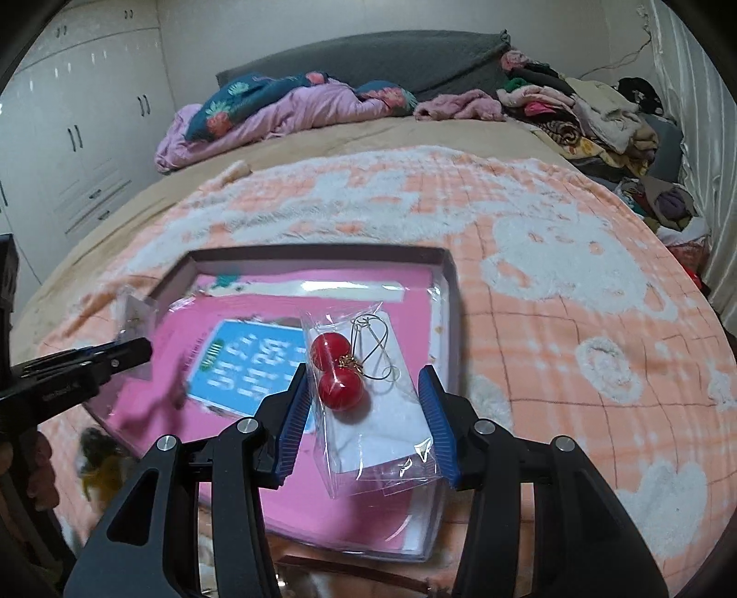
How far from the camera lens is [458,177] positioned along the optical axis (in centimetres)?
46.9

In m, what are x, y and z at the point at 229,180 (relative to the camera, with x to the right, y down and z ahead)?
(-0.362, -0.323, 0.636)

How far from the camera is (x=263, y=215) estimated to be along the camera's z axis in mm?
421

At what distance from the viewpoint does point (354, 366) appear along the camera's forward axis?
0.117m

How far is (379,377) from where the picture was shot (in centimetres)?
11.5

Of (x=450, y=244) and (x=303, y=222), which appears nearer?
(x=450, y=244)

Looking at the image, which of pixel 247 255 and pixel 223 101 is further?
pixel 223 101

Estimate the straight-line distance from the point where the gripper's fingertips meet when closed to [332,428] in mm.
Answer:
32

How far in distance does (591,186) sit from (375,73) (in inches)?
64.95

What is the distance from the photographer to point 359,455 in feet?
0.320

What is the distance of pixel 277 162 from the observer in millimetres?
750

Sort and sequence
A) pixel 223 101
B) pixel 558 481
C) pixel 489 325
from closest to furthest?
pixel 558 481
pixel 489 325
pixel 223 101

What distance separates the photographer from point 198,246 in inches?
14.99

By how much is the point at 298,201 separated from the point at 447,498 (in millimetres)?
456

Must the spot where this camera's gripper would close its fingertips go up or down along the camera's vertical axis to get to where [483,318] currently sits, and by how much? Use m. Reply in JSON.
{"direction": "up", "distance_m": 0.024}

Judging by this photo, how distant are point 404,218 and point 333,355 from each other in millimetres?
285

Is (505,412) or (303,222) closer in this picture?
(505,412)

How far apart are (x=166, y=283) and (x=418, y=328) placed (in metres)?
0.281

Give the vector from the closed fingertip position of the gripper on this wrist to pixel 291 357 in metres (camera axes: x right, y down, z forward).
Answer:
(-0.058, 0.005, 0.080)

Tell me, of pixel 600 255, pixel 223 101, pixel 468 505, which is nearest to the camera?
pixel 468 505

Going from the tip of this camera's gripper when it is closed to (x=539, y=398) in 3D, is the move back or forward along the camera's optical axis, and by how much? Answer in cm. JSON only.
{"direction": "forward", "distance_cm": 2.7}

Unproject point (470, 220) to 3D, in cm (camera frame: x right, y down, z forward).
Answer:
(13.8, -10.9, 34.3)

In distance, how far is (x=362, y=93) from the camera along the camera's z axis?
1.145m

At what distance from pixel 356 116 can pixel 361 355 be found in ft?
4.502

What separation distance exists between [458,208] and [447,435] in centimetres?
36.0

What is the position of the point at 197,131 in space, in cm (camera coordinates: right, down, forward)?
(-87.6, -88.8, 107.4)

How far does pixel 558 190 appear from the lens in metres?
0.398
